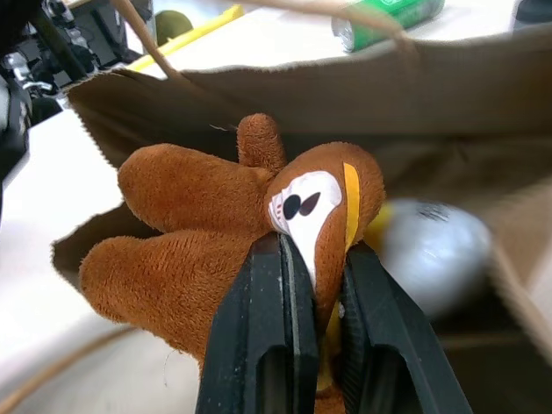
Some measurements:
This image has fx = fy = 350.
Question: What's the z-distance of the brown monkey plush toy at <196, 224> from the camera? A rough figure will do.
Answer: Looks like 5 inches.

Question: How much distance lies between the spot at pixel <318, 155> and the brown monkey plush toy at <196, 224>, point to point? A rough figure will do.
Answer: ~2 inches

Question: Distance between the spot at pixel <343, 355> and the spot at pixel <294, 238> please
A rough figure will do.
Answer: Best guess: 1 inch.

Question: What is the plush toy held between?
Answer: The black gripper fingers.

Question: From this vantage point, how far off is the spot at pixel <208, 195>? A rough figure will do.
Answer: Maybe 4 inches.

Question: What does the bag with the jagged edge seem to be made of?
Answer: It seems to be made of brown paper.

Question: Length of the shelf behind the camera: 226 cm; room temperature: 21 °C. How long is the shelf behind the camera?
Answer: 226 cm

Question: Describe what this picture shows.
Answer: A black gripper holds a brown plush toy over an open paper bag, with a green can and other items in the background.

